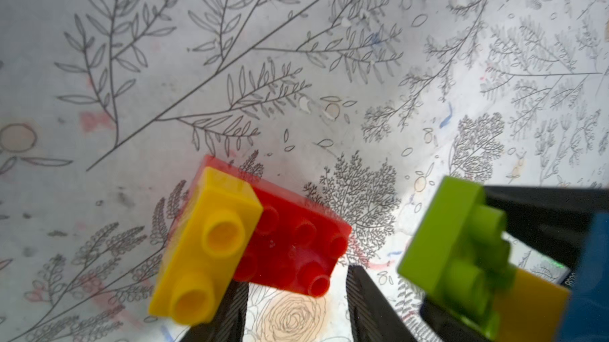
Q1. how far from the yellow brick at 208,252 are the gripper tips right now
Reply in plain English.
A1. 54 millimeters.

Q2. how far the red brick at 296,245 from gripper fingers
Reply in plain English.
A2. 23 millimeters in a straight line.

